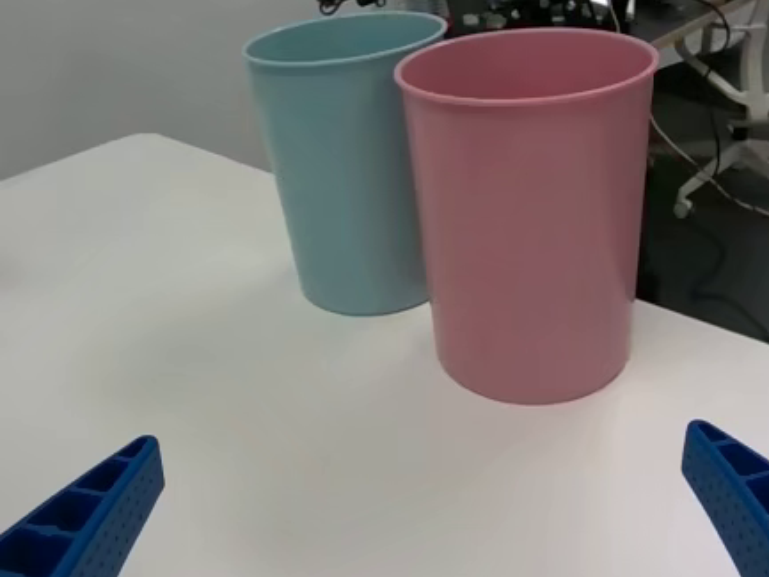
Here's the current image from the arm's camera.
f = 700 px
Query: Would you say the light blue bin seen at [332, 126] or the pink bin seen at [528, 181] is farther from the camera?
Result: The light blue bin.
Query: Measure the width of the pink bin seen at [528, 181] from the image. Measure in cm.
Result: Roughly 14.2cm.
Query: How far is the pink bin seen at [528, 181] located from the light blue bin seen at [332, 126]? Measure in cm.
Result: Roughly 17.6cm.
